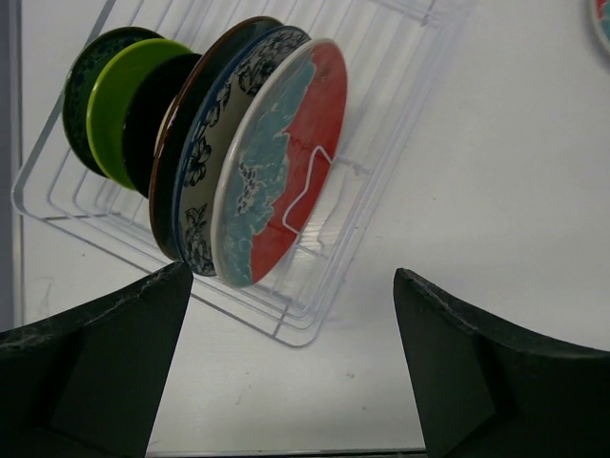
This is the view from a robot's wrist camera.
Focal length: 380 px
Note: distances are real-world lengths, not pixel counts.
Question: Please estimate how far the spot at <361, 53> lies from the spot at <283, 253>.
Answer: 254 mm

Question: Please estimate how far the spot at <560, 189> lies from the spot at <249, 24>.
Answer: 383 mm

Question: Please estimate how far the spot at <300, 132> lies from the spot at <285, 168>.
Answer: 33 mm

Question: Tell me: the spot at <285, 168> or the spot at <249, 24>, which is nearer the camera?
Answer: the spot at <249, 24>

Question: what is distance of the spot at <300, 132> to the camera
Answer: 318 mm

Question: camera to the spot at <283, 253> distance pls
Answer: 389 mm

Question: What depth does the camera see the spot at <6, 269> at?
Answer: 453 mm

